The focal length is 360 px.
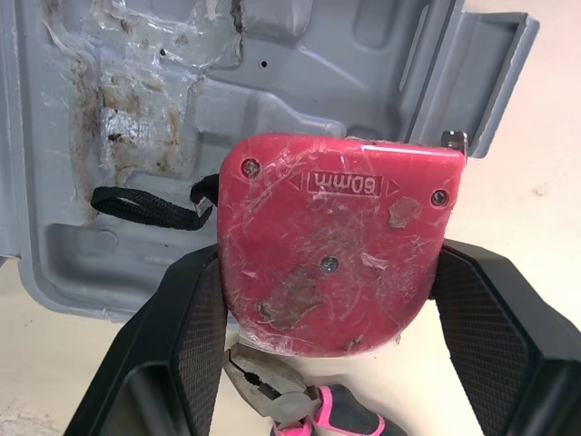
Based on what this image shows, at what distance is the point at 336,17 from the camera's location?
123mm

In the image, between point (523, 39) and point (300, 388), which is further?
point (300, 388)

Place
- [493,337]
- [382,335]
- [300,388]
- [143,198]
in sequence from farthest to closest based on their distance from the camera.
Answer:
[300,388] → [143,198] → [382,335] → [493,337]

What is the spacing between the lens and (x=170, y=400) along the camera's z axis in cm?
6.1

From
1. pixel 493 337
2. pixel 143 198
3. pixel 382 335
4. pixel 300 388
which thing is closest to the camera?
pixel 493 337

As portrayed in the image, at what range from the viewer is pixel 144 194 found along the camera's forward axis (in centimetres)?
12.3

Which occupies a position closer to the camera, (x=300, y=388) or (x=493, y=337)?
(x=493, y=337)

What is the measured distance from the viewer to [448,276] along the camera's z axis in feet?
0.291

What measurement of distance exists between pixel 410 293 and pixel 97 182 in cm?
10.3

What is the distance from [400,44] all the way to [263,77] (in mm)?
53

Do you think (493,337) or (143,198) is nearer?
(493,337)

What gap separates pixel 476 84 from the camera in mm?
115

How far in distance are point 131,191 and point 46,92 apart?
3.7cm

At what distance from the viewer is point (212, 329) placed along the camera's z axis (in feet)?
0.267

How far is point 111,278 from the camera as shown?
0.130 meters

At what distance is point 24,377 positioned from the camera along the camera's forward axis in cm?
17.0

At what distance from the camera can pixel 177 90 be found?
0.395ft

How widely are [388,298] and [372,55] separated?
89 millimetres

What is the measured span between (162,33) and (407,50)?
3.41 inches

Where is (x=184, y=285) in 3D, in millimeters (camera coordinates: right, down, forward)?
(-22, 14, 74)

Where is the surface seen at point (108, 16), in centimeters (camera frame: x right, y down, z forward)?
(-5.7, -6.3, 10.9)

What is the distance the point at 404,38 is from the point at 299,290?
0.329 feet

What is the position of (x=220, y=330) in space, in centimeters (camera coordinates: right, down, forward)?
(-1.8, 2.7, 8.8)
